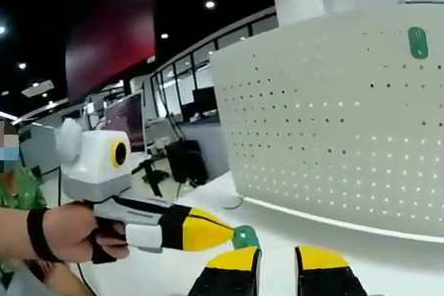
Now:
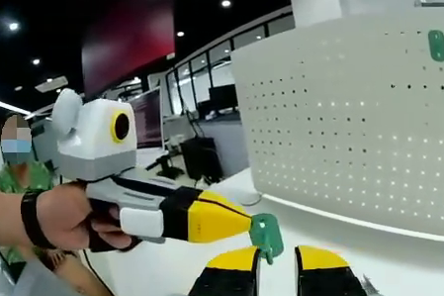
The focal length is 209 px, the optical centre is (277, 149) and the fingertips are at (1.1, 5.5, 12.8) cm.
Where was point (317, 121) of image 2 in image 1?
[296, 122]
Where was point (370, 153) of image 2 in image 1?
[349, 155]
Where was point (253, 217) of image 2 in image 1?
[235, 229]
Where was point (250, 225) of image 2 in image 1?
[233, 235]
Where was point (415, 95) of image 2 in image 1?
[396, 94]
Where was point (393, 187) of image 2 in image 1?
[374, 188]
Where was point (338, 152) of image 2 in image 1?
[317, 154]
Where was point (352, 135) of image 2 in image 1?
[331, 136]
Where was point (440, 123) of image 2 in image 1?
[422, 122]
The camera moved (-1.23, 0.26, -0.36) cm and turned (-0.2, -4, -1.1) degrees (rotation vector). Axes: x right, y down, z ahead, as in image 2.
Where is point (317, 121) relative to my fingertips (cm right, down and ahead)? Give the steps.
Same point in image 1: (296, 122)
Lens distortion: small
Corrected for the turn = (296, 122) rotated by (0.2, 4, 1.1) degrees = (311, 122)
Parallax in x = 311 − 317 = -6 px, too small to triangulate
Estimated depth ≈ 36.5 cm
Right of the camera ≈ 7.2 cm
Down from the camera ≈ -5.1 cm
From the fingertips = (right, down, depth) − fingertips = (7.2, -5.1, 36.5) − (1.1, 5.5, 12.8) = (6.1, -10.6, 23.7) cm
Between the fingers? no
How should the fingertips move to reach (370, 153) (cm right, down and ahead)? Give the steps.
Same point in image 1: (349, 155)
Lens distortion: small
Corrected for the turn = (349, 155) rotated by (0.2, 4, 1.1) degrees = (366, 156)
Parallax in x = 366 − 370 = -4 px, too small to triangulate
Estimated depth ≈ 31.8 cm
Right of the camera ≈ 15.2 cm
Down from the camera ≈ 0.7 cm
From the fingertips = (right, down, depth) − fingertips = (15.2, 0.7, 31.8) − (1.1, 5.5, 12.8) = (14.1, -4.8, 19.0) cm
Between the fingers? no
